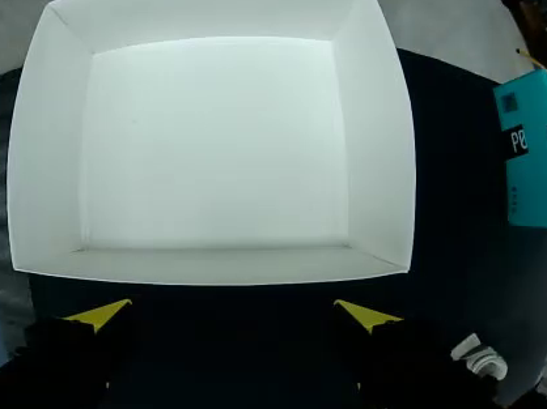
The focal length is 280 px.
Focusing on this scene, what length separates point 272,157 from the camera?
1.147ft

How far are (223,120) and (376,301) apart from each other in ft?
1.097

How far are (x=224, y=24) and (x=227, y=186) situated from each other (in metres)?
0.222

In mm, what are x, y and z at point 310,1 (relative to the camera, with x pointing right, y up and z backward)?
(55, 247, -271)

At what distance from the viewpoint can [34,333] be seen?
5.6 cm

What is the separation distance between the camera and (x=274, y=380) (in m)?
0.354

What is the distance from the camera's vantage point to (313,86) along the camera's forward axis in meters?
0.357

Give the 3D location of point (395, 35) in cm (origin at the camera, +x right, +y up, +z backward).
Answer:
(21.9, 28.1, -37.4)

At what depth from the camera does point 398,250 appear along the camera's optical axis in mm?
242

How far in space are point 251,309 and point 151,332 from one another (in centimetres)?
14.7

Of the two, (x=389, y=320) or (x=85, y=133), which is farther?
(x=85, y=133)

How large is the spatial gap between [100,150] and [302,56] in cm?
31.4

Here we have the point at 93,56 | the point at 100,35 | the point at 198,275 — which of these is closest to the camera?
the point at 198,275

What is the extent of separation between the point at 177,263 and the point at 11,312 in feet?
1.259

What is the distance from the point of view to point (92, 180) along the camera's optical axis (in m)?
0.314

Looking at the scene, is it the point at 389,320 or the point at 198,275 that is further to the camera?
the point at 198,275

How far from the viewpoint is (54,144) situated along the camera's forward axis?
24.7 centimetres

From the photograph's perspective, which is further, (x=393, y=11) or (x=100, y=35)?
(x=393, y=11)

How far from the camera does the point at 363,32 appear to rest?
0.267 m

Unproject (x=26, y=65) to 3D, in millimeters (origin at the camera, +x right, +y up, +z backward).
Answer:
(-250, 148, -173)

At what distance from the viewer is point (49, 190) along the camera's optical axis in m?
0.240

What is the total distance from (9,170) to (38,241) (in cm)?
8.5

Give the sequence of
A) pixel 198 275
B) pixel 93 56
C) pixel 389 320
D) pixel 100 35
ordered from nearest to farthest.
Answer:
1. pixel 389 320
2. pixel 198 275
3. pixel 100 35
4. pixel 93 56
